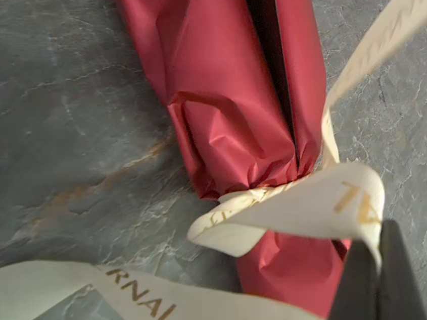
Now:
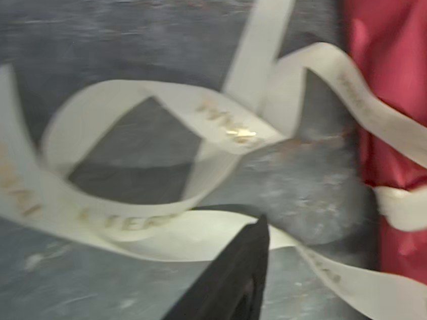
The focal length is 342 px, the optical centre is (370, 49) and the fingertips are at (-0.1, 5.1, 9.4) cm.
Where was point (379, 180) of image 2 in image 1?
[219, 187]
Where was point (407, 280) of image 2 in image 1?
[265, 302]
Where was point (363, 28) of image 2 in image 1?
[139, 4]
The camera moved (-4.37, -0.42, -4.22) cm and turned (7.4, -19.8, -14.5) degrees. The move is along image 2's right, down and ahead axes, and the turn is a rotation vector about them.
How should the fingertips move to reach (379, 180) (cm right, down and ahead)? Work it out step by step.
In image 1: (219, 187)
Lens distortion: small
Without the rotation = (219, 187) rotated by (-7.4, 19.8, 14.5) degrees = (308, 197)
Parallax in x = 308 − 379 = -71 px
Pixels from centre = 308 − 370 = -62 px
Depth = (focal length × move right − pixels from centre × move ahead) ÷ parallax = (342 × (-4.37) − (-62) × (-4.22)) ÷ (-71) = (-1494.54 − 261.64) ÷ (-71) = -1756.18 ÷ (-71) = 24.7 cm
Right of the camera ≈ 0.7 cm
Down from the camera ≈ 8.8 cm
Offset = (right, down, depth) − fingertips = (0.7, 8.8, 24.7) − (-0.1, 5.1, 9.4) = (0.8, 3.7, 15.3) cm
Between the fingers? no
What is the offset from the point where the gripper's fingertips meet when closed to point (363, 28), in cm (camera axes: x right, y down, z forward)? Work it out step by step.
In image 1: (139, 4)
Lens distortion: small
Without the rotation = (139, 4) rotated by (-7.4, 19.8, 14.5) degrees = (294, 17)
Parallax in x = 294 − 363 = -69 px
Pixels from centre = 294 − 370 = -76 px
Depth = (focal length × move right − pixels from centre × move ahead) ÷ parallax = (342 × (-4.37) − (-76) × (-4.22)) ÷ (-69) = (-1494.54 − 320.72) ÷ (-69) = -1815.26 ÷ (-69) = 26.3 cm
Right of the camera = (x − centre x) × depth ÷ focal length = (363 − 370) × 26.3 ÷ 342 = -0.5 cm
Down from the camera = (y − centre y) × depth ÷ focal length = (28 − 49) × 26.3 ÷ 342 = -1.6 cm
Offset = (right, down, depth) − fingertips = (-0.5, -1.6, 26.3) − (-0.1, 5.1, 9.4) = (-0.4, -6.7, 16.9) cm
Between the fingers? no
